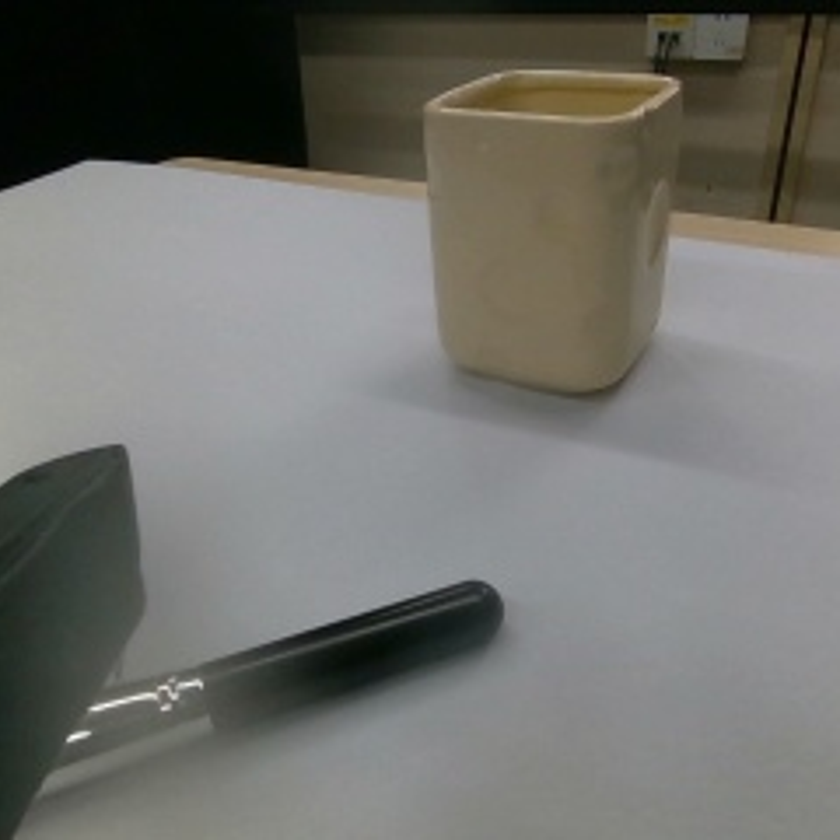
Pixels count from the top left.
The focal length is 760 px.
**Quick question, how long is the cup at (551, 145) (m)?**
0.134 meters

**Jaw opening for the cup at (551, 145) (m)?**
0.091 meters

**Let me know the depth of the cup at (551, 145). Report lengths in m.**
0.250 meters

